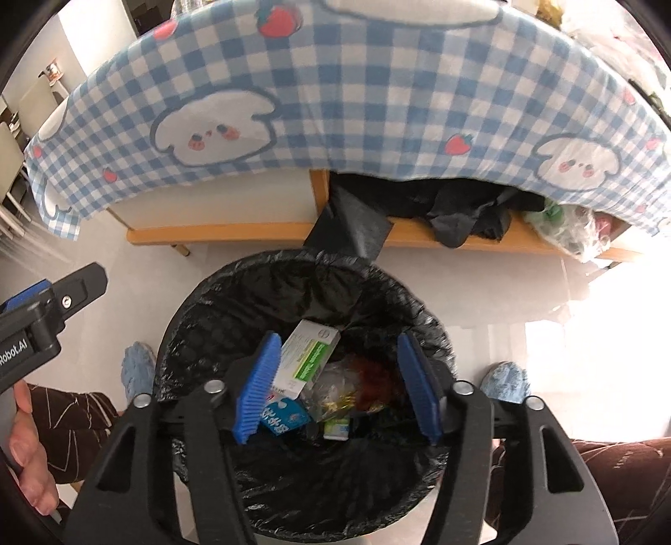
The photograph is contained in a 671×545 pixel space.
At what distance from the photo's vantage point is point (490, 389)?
1.197 ft

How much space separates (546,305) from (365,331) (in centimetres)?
46.8

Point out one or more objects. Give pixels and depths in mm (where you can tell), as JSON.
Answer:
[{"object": "black liner", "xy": [209, 302], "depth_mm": 228}, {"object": "clear bag", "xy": [575, 231]}, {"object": "red net", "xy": [375, 379]}, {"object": "blue checked cloth", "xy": [357, 97], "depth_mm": 142}]

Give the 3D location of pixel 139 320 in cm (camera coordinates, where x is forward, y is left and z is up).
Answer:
(49.2, 50.4, -11.7)

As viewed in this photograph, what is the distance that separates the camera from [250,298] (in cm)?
26.6

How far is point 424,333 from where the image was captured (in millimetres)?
196

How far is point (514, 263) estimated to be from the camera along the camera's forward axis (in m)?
0.49

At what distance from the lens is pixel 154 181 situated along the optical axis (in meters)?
0.21

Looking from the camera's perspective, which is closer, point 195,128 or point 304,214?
point 195,128

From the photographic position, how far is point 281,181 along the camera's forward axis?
27.6cm

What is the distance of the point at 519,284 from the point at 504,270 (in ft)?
0.17

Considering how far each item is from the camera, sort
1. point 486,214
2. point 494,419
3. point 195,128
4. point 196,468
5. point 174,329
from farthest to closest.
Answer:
point 486,214 → point 174,329 → point 195,128 → point 494,419 → point 196,468

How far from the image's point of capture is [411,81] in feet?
0.41

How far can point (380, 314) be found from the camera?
0.24m

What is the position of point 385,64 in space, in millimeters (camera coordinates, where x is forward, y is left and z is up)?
(117, -26, 126)

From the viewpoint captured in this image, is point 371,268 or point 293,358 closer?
point 371,268

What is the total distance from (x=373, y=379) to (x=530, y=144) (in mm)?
338

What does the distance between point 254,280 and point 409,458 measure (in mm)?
225
